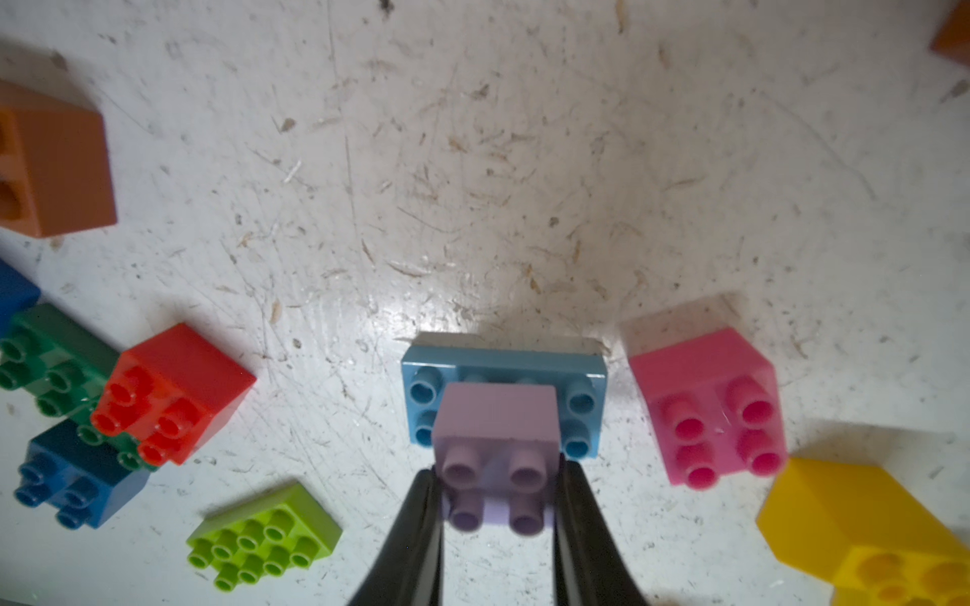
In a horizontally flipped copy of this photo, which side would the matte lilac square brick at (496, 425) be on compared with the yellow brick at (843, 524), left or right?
Right.
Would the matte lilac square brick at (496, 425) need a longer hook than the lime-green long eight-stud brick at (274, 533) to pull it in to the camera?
No.
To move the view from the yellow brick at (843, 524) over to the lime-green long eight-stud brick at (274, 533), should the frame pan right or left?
Left.
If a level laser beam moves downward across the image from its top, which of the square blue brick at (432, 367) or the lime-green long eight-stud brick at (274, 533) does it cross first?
The square blue brick.
